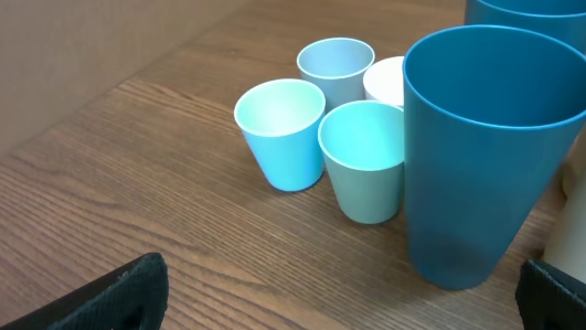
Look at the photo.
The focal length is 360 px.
Operator: Follow the gripper's pointing line: does it get within 3 centimeters of the pale blue cup at (336,60)?
(a) No (b) Yes
Robot: b
Operator: Which gripper-frame move puts the fingers right at the dark blue cup at (504,86)?
(a) left by 10 centimeters, up by 1 centimeter and forward by 14 centimeters (b) right by 10 centimeters, up by 1 centimeter and forward by 14 centimeters
Robot: b
Operator: How far ahead along the tool axis is the light blue cup at (279,109) from the TCP?
(a) 25 centimeters (b) 13 centimeters (c) 3 centimeters (d) 7 centimeters
Robot: a
Operator: Quick check: fingertips to the pale blue cup at (336,60), along the approach axis, how far?
(a) 16 centimeters (b) 32 centimeters (c) 4 centimeters (d) 8 centimeters
Robot: b
Operator: Looking at the gripper, is the light blue cup at (279,109) off to its left or its right?
(a) right (b) left
Robot: b
